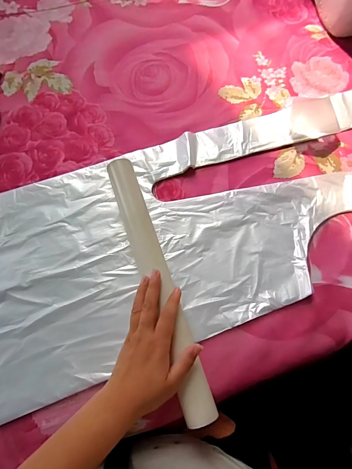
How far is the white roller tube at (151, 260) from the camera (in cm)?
38.3
